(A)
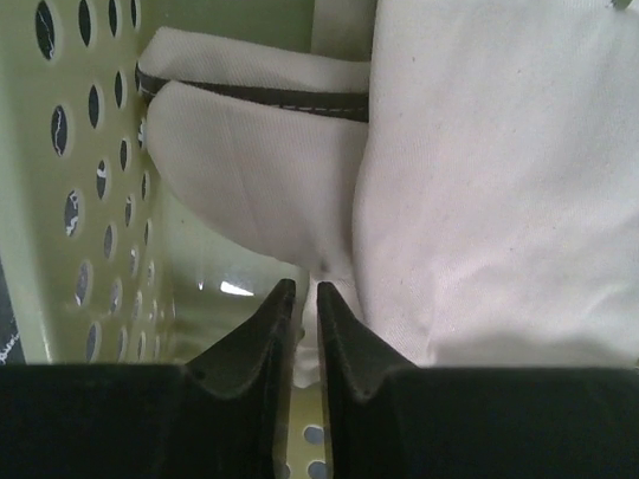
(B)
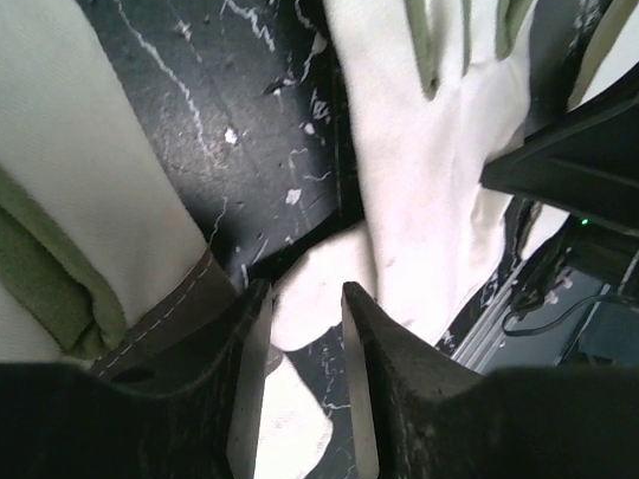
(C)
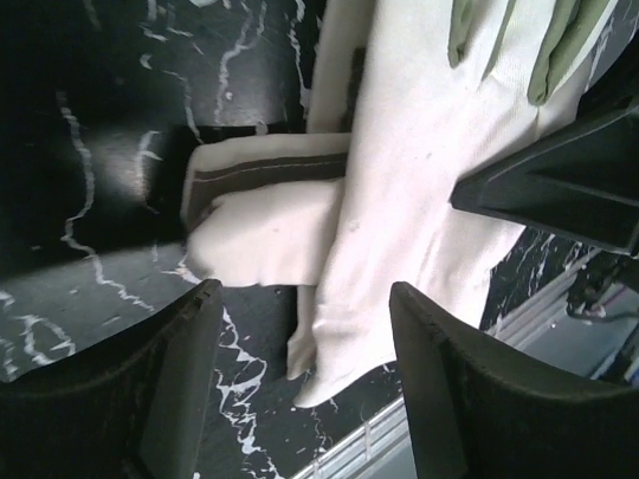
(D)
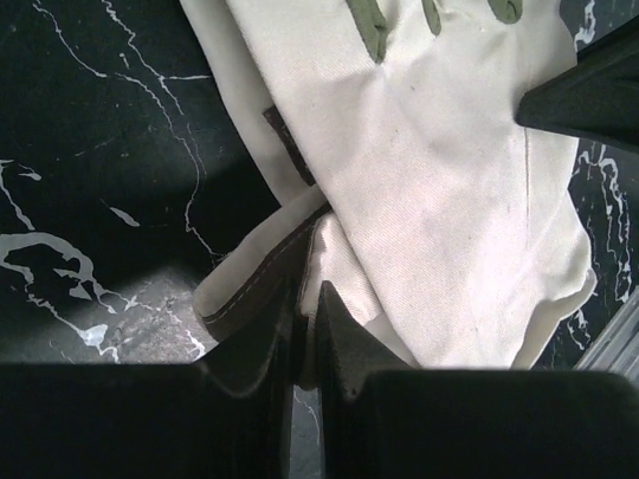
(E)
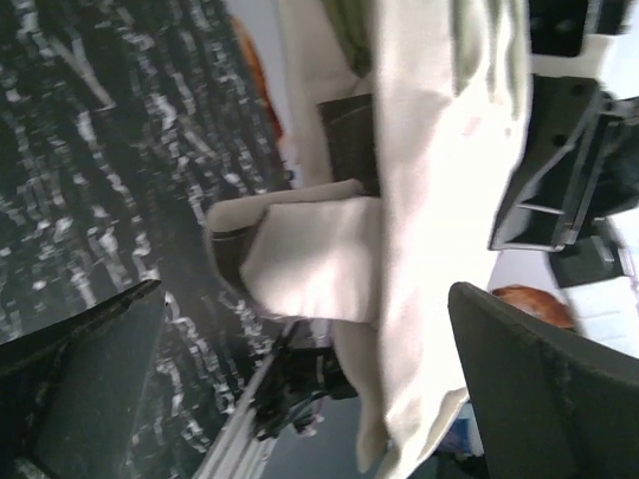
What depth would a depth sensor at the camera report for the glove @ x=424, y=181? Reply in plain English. From the viewpoint of this photo, the glove @ x=424, y=181 is 15.9 cm away.
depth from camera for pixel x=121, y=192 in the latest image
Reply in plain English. The z-distance from the camera to pixel x=121, y=192 in the latest image is 45.3 cm.
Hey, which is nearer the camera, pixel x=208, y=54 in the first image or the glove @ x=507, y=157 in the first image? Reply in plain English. Between the glove @ x=507, y=157 in the first image and pixel x=208, y=54 in the first image, the nearer to the camera turns out to be pixel x=208, y=54 in the first image.
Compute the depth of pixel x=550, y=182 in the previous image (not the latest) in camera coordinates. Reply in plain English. Relative to the camera, pixel x=550, y=182 in the previous image (not the latest) sits at a depth of 20.8 cm.
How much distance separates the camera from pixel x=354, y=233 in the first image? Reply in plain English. Pixel x=354, y=233 in the first image appears at a camera distance of 12.5 cm.
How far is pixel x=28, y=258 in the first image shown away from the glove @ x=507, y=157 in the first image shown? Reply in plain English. The vector from pixel x=28, y=258 in the first image shown to the glove @ x=507, y=157 in the first image shown has a length of 12.1 cm.
